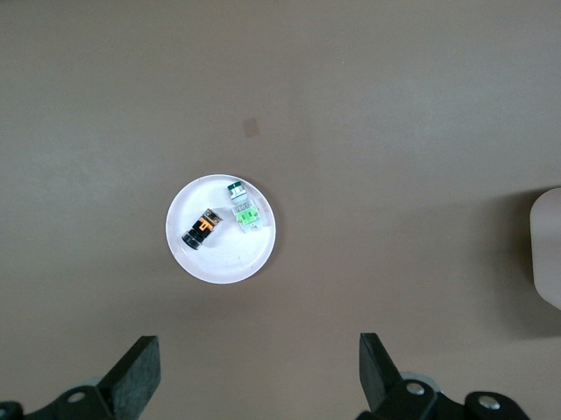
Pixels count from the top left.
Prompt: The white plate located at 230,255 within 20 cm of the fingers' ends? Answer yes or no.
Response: No

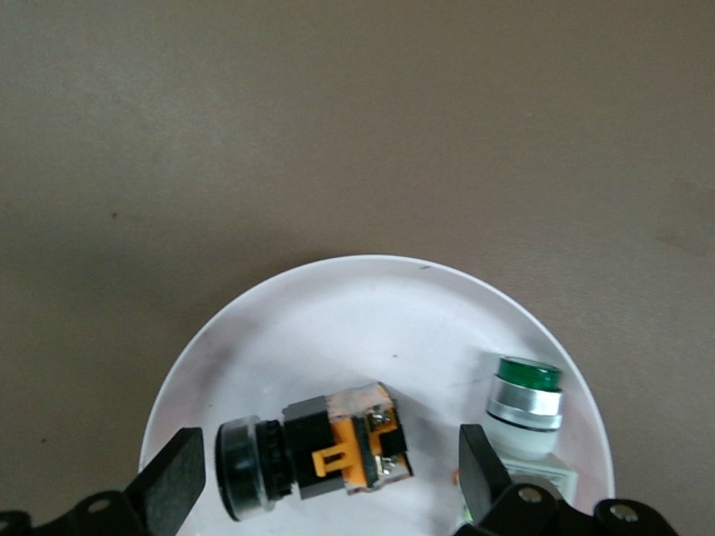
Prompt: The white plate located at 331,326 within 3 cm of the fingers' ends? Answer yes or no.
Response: No

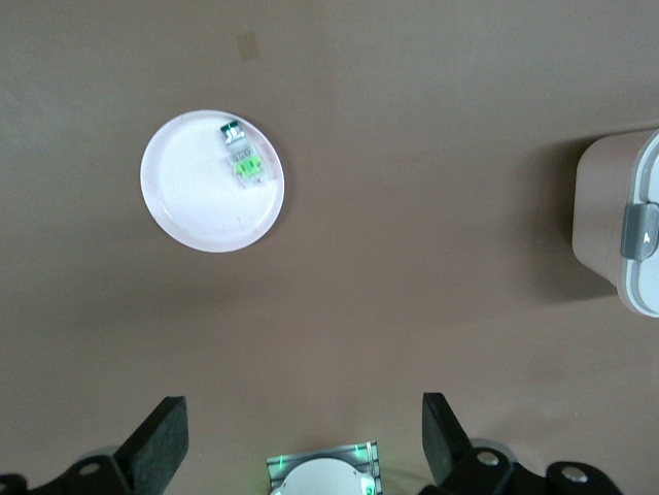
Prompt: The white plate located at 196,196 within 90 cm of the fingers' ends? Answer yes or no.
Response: Yes

